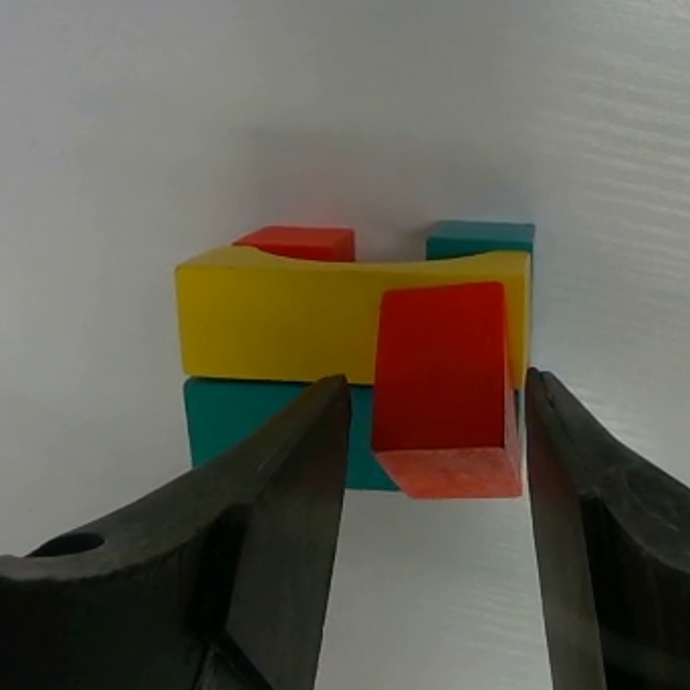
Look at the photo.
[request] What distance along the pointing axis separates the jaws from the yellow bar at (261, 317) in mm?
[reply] 24
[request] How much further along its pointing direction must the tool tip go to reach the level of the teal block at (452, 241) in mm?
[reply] 51
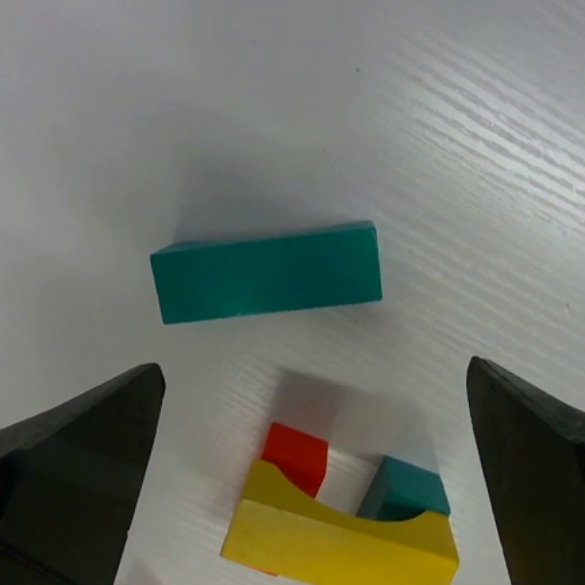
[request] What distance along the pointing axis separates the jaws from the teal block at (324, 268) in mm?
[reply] 39
